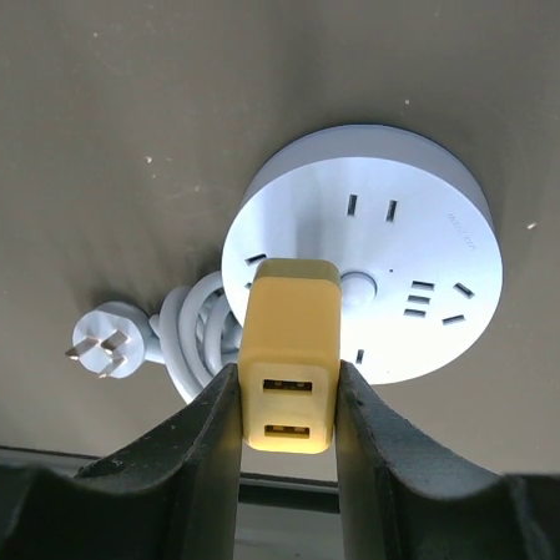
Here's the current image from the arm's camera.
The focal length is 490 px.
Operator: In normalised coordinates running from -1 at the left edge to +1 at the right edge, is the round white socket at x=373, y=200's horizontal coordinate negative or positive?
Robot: Positive
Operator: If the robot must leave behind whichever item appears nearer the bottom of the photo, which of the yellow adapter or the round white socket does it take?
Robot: The round white socket
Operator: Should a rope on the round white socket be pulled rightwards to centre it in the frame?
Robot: No
